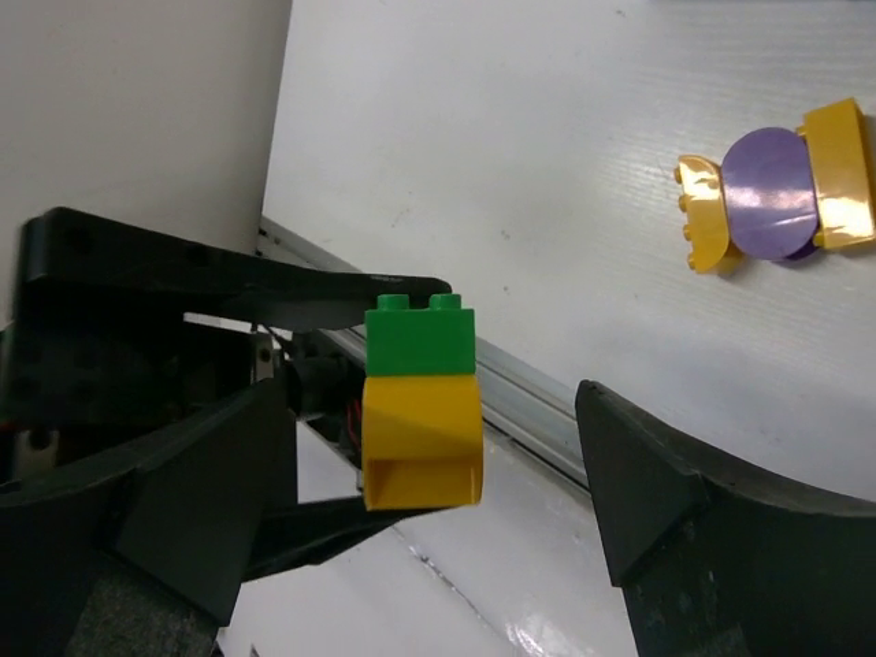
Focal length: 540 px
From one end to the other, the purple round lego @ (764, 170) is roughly 6 cm.
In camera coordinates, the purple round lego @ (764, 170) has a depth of 25 cm.
